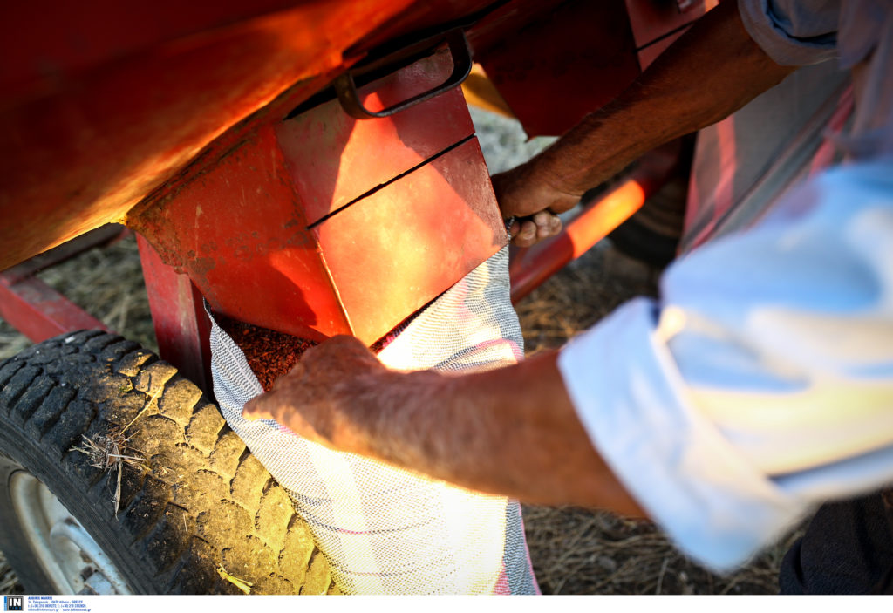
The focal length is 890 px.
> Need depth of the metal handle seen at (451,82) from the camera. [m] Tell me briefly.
Roughly 1.3 meters from the viewpoint.
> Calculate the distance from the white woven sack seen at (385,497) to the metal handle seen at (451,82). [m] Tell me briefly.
About 0.6 meters, straight-line.
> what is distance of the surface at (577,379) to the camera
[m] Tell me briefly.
It's roughly 0.9 meters from the lens.
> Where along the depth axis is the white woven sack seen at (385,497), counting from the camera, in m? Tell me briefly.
The camera is 1.4 meters from the white woven sack seen at (385,497).
